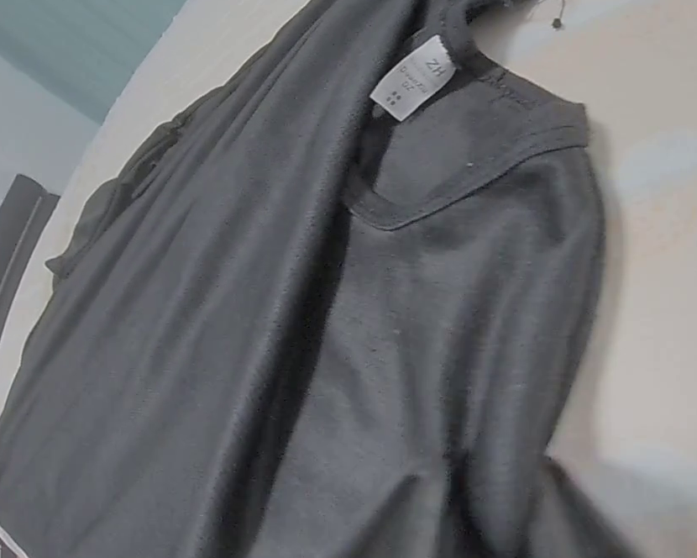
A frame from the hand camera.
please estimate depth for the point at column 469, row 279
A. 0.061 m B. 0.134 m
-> B
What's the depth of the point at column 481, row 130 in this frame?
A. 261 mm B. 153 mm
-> B
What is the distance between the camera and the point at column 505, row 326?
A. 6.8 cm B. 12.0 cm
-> B
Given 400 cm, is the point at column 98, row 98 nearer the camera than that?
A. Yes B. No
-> A
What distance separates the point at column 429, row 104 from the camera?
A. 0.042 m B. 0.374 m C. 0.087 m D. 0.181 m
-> D
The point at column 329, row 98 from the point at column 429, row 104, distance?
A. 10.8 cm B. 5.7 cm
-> B
